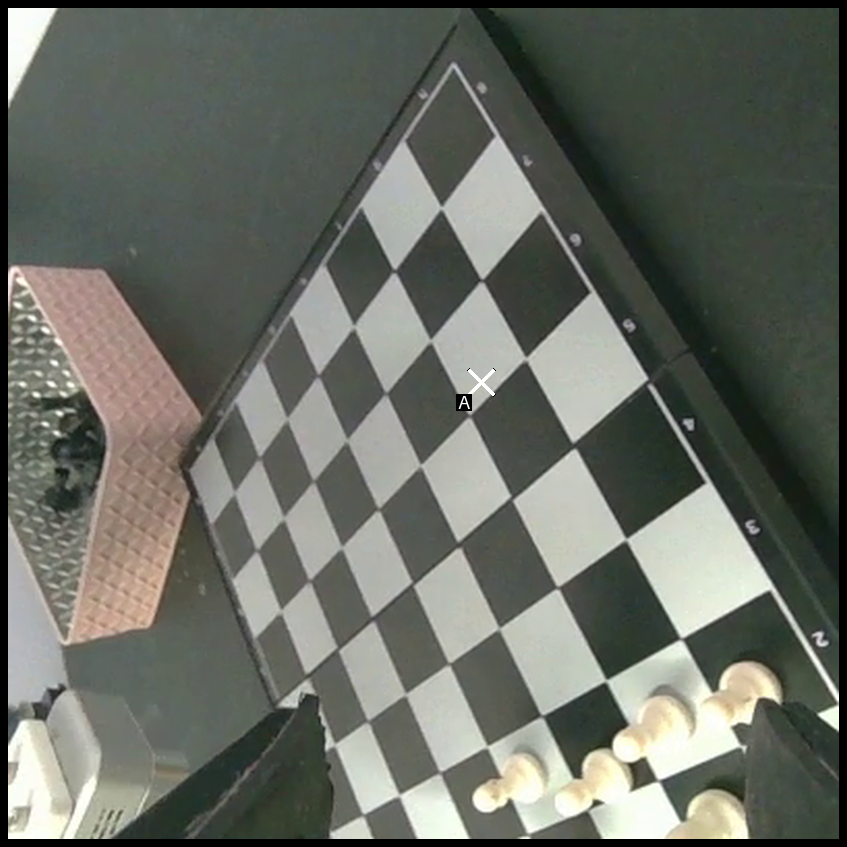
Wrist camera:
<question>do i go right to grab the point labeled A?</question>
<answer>nope</answer>
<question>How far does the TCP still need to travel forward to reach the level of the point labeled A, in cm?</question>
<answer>18.1 cm</answer>
